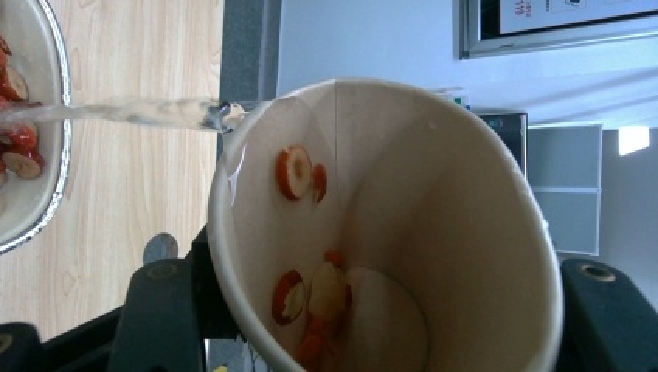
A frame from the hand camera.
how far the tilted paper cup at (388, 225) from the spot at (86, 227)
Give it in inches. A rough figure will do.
approx. 12 inches
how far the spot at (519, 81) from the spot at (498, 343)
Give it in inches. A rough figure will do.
approx. 57 inches
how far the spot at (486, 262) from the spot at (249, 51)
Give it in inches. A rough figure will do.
approx. 64 inches
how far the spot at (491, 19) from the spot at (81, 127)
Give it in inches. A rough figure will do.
approx. 56 inches
